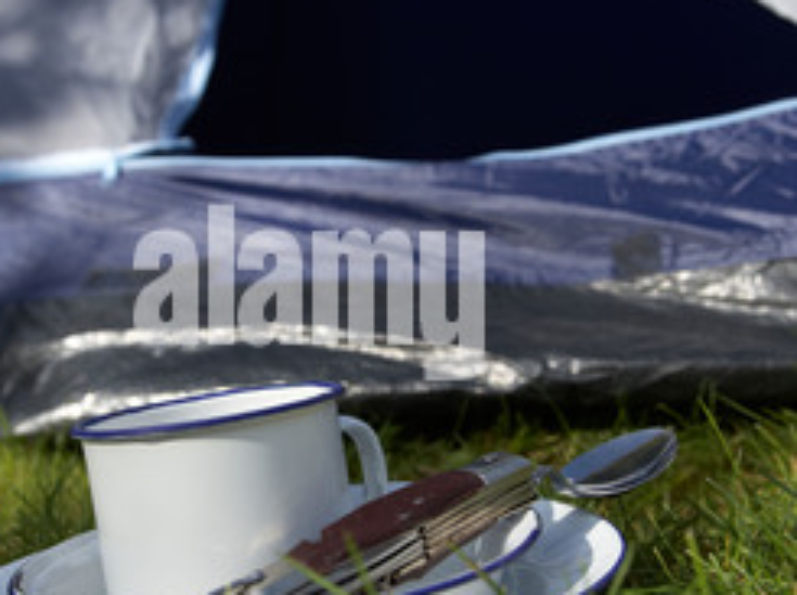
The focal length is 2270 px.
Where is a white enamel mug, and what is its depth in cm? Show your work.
Position in the image: (219, 486)
Edges: (95, 525), (375, 434)
Apparent size = √((375 − 95)² + (525 − 434)²) = 294 px
Actual size ≈ 10.2 cm
Depth = focal length × actual size / apparent size = 2270 × 10.2 / 294 = 78.8 cm
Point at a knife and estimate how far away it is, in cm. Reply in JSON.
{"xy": [391, 538], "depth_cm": 78.8}
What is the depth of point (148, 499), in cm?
78.4
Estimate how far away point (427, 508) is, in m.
0.797
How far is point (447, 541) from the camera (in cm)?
79.2
